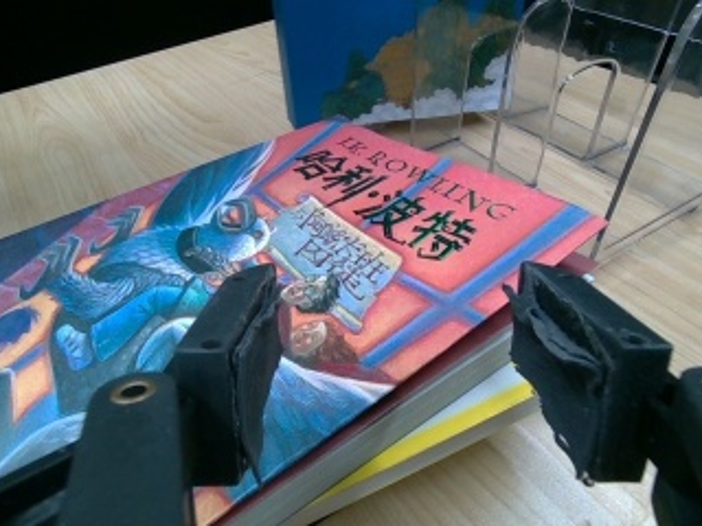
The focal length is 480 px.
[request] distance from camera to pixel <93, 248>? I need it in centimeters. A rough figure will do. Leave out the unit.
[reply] 20
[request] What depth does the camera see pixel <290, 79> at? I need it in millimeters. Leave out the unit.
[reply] 342
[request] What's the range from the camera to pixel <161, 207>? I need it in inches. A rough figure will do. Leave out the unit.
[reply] 9
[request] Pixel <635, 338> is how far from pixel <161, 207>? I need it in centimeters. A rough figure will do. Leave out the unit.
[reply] 20
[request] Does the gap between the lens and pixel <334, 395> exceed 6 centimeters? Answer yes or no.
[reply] Yes
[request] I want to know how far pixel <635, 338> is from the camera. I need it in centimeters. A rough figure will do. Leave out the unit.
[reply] 7
